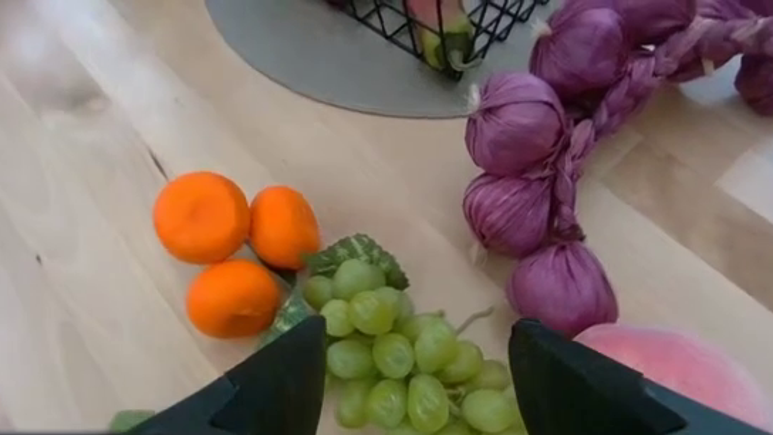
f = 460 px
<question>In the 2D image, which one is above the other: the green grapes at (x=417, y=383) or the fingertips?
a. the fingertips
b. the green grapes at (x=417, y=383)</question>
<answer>a</answer>
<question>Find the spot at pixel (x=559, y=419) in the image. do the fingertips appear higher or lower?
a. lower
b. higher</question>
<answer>b</answer>
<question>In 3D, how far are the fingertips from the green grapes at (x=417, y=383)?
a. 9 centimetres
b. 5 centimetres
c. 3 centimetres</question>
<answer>a</answer>
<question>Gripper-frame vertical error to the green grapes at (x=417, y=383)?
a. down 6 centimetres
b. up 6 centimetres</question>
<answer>a</answer>
